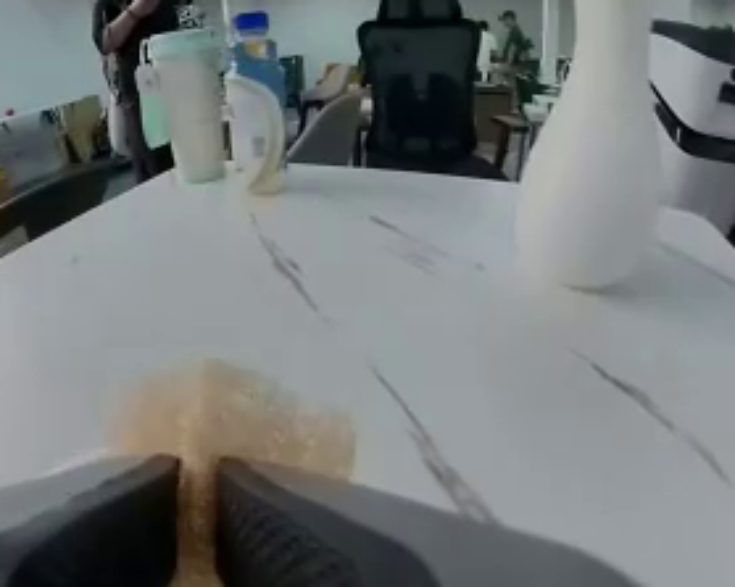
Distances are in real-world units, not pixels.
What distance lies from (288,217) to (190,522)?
317 mm

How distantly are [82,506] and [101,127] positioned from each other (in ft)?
13.392

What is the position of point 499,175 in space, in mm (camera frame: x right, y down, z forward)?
(491, -414, 1488)

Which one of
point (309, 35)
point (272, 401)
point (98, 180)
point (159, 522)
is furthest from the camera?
point (309, 35)

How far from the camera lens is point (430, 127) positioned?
1.713 metres

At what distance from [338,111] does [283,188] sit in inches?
18.88

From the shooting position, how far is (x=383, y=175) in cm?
50.0

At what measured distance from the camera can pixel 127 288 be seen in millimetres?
258

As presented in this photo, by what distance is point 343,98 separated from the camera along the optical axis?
834mm

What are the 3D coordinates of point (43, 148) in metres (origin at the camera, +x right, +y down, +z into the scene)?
(-3.001, -1.429, 2.771)

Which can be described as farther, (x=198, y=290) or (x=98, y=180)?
(x=98, y=180)

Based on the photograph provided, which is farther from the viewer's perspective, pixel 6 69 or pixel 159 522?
pixel 6 69

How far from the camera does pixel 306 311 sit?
25.5cm

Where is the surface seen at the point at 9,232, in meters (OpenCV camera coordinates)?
(-0.878, -0.147, 0.709)

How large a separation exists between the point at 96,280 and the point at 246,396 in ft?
0.736

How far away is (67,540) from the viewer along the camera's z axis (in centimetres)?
5.2

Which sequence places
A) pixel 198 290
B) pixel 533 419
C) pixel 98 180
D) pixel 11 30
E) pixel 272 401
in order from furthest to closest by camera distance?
pixel 11 30, pixel 98 180, pixel 198 290, pixel 533 419, pixel 272 401

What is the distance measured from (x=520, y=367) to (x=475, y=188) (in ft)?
0.938

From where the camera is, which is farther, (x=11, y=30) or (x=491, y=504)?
(x=11, y=30)

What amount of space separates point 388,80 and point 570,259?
5.225ft

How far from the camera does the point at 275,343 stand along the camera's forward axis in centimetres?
22.7

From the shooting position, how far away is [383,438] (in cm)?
18.3

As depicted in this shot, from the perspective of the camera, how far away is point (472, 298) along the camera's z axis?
28.3cm
